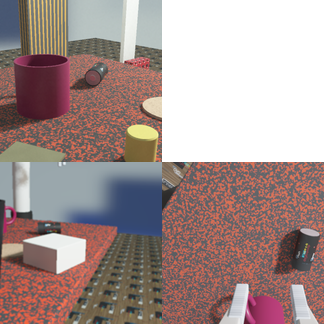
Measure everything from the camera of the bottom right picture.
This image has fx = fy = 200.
- What's the depth to the battery near (305, 249)? (in cm) No need to be exact. Number only.
= 29
- How far is the battery near (305, 249) away from the mug near (263, 312)? (in cm) No need to be exact. Number only.
= 13
- Which is at less depth: the mug near (263, 312) or the point at (218, 170)?
= point at (218, 170)
- In this picture, how far from the camera is the point at (194, 279)? (in cm) No need to be exact. Number only.
= 37
- what's the real distance the point at (212, 187) to the point at (270, 257)
(in cm) No need to be exact. Number only.
= 15
